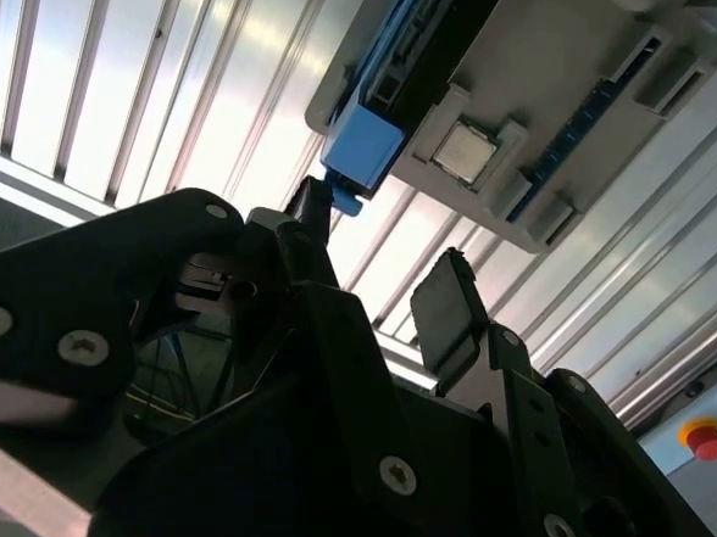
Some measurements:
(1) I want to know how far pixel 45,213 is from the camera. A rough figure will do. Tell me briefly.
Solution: That's 0.38 m.
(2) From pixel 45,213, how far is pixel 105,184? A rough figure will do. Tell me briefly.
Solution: Around 0.06 m.
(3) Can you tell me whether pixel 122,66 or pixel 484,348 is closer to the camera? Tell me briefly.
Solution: pixel 484,348
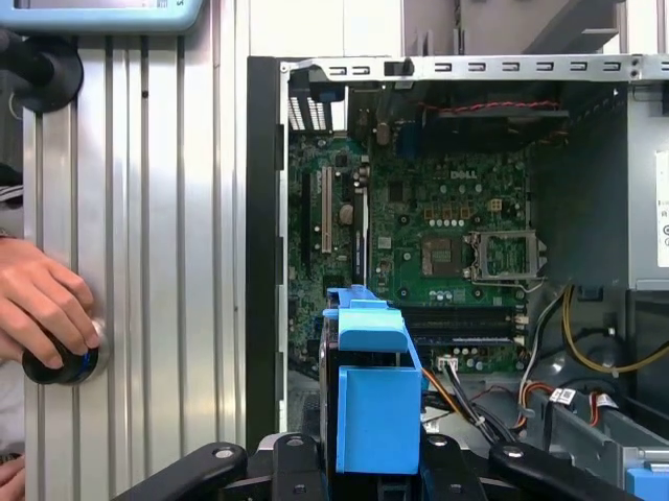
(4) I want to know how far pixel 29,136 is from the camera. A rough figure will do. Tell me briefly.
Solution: That's 0.46 m.
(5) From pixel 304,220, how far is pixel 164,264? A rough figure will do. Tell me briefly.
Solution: Around 0.16 m.
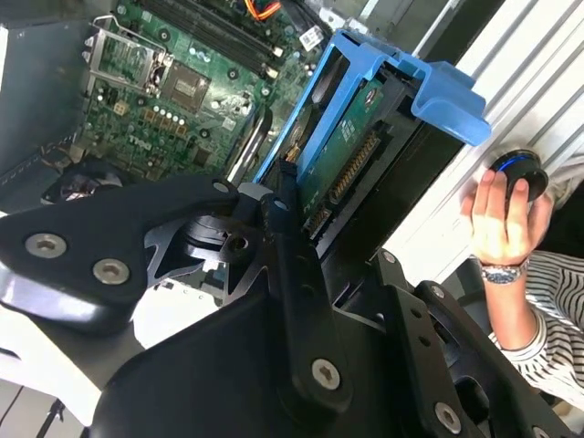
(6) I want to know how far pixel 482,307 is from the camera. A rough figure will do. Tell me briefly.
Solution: That's 0.67 m.
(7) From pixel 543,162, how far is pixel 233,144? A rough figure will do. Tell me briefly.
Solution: Around 0.39 m.
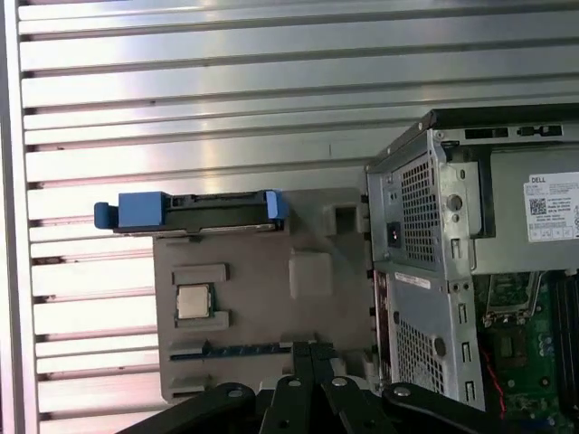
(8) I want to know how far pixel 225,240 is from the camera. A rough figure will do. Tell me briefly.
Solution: That's 0.37 m.
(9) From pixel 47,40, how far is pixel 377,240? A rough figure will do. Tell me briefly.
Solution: Around 0.41 m.
